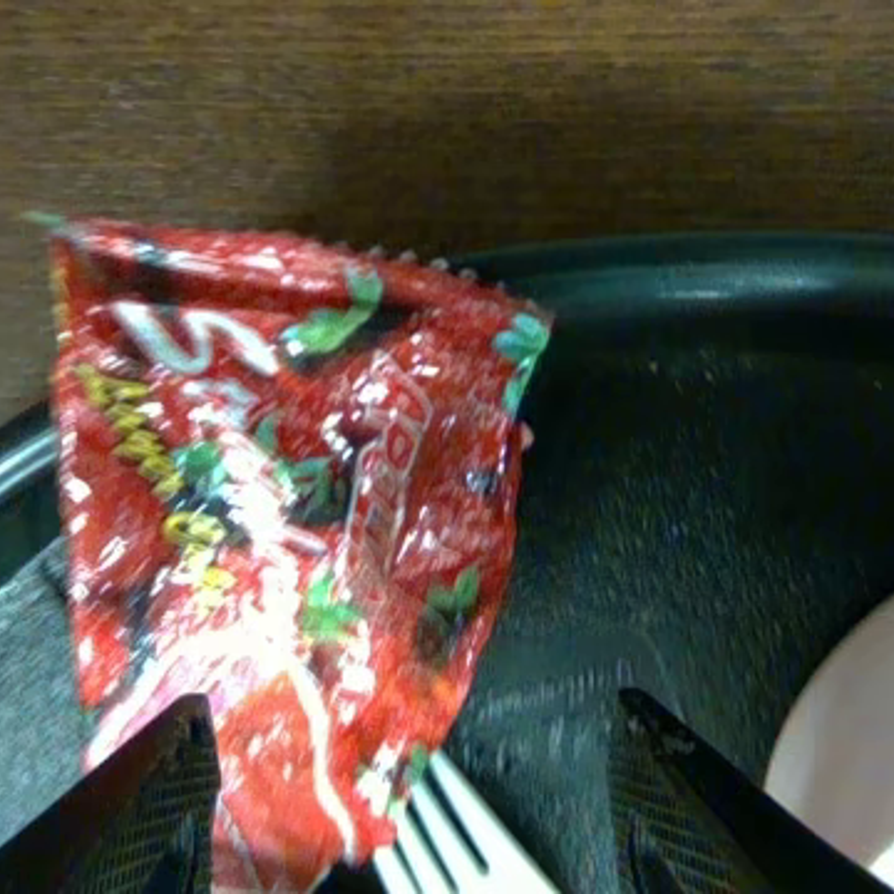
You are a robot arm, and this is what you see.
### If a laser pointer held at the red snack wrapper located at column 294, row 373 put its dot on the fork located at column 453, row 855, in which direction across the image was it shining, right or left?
right

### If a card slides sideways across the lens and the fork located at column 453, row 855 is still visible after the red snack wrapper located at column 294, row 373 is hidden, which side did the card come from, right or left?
left

